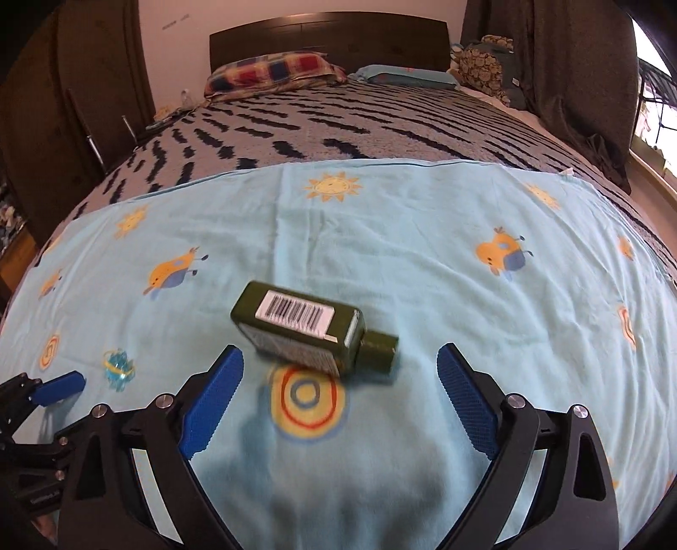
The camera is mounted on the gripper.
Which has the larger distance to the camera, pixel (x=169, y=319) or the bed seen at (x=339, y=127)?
the bed seen at (x=339, y=127)
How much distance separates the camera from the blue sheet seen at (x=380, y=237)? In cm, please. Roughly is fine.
20 cm
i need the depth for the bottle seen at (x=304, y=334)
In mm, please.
109 mm
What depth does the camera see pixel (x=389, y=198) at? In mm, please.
245 mm
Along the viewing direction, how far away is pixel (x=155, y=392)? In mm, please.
125 mm
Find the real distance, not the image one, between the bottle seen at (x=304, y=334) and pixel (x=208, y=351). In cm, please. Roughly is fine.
8 cm
